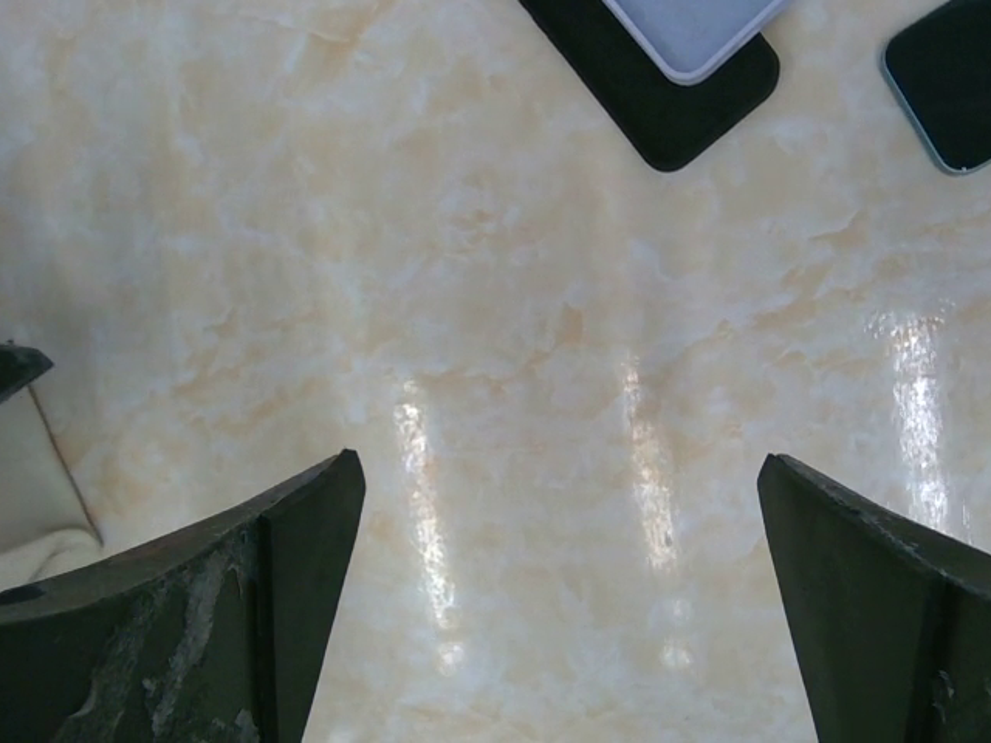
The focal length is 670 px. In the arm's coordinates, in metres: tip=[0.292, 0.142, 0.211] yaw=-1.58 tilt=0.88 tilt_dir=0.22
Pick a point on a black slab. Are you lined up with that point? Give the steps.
Black slab: pixel (688, 116)
Spot straight below the gripper: (668, 409)
Gap right in the image ≈ 0.010 m
Gap up in the image ≈ 0.142 m
Image right, in the arm's axes = (cos(yaw), sin(yaw)) = (cos(-1.58), sin(-1.58)) = (-0.009, -1.000)
Image up, in the arm's axes = (-sin(yaw), cos(yaw)) = (1.000, -0.009)
Move = gap right * image right + gap up * image up = 0.010 * (-0.009, -1.000) + 0.142 * (1.000, -0.009) = (0.142, -0.011) m
Target = tip + move = (0.292, 0.142) + (0.142, -0.011) = (0.434, 0.131) m
Distance to move = sqrt(0.142^2 + (-0.011)^2) = 0.142 m
Lined up (within 0.02 m)? 0.142 >= 0.02, so no
